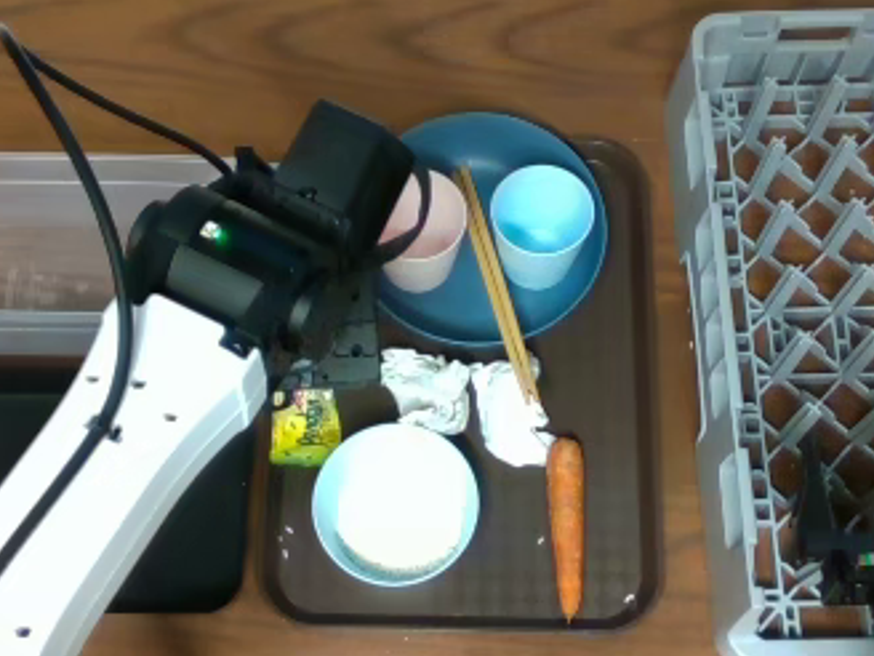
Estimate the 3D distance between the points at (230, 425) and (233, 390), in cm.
2.5
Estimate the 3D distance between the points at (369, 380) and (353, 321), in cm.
3.4
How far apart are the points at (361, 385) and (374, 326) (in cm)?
3.3
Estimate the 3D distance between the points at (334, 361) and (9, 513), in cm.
26.1
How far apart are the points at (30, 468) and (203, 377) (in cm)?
7.1
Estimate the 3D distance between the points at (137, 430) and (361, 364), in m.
0.231
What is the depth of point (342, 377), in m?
0.670
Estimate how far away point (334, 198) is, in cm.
55.1
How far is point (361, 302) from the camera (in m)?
0.674
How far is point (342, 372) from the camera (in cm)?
67.0
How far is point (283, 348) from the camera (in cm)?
50.8
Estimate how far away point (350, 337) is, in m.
0.672
